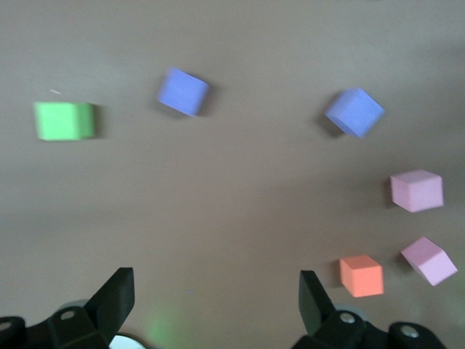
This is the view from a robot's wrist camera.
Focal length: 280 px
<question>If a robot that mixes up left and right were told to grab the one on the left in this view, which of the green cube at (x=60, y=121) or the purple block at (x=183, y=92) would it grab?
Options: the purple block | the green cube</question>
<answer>the purple block</answer>
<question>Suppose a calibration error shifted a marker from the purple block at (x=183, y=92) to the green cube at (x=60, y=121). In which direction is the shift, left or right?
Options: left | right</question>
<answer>left</answer>
